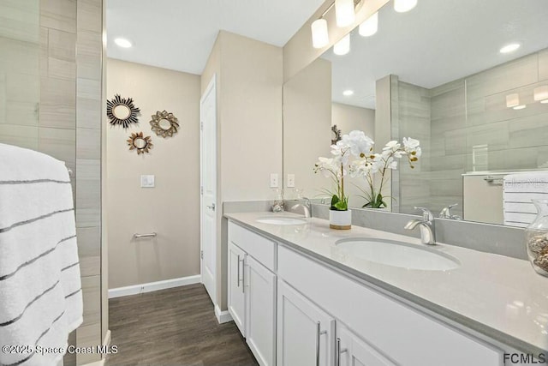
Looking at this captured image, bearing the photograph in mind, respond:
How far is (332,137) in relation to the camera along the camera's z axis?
5.78 ft

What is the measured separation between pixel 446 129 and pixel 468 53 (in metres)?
0.29

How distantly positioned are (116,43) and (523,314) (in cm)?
298

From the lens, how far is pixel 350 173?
4.64 feet

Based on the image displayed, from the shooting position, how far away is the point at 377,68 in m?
1.34

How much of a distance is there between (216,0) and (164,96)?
1.29 m

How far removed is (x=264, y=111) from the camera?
2127mm

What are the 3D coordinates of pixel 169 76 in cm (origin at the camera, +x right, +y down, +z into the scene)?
(-118, -119, 263)

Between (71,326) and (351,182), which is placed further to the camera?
(351,182)

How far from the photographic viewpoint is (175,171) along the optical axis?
2662 millimetres

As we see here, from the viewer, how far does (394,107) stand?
1.23 m

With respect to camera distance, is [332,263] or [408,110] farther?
[408,110]

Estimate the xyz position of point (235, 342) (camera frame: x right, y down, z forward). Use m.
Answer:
(-0.28, 1.15, 1.70)

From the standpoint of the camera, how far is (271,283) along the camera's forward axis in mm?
1193

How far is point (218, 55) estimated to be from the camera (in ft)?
6.59

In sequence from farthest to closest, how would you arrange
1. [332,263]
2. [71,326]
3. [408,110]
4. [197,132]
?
[197,132], [408,110], [71,326], [332,263]

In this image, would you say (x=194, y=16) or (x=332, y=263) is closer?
(x=332, y=263)

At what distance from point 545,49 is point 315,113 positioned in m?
1.32

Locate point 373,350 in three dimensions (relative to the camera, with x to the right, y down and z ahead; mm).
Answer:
(268, 448, 628)

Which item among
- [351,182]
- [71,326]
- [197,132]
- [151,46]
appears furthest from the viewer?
[197,132]

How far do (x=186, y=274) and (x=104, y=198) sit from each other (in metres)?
1.49

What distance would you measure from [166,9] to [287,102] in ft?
3.77

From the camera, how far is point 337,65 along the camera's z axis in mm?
1667
